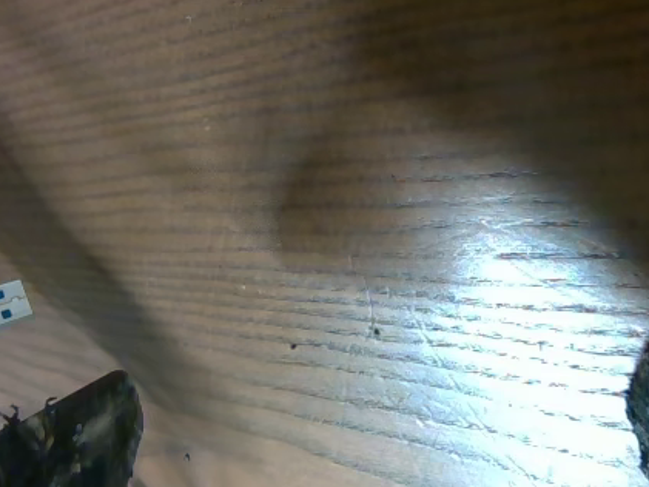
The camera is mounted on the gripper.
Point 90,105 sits 13.6 cm from the camera.
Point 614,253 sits 8.4 cm from the camera.
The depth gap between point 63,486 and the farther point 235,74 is 2.8 cm.
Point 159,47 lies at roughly 11.7 cm from the camera.
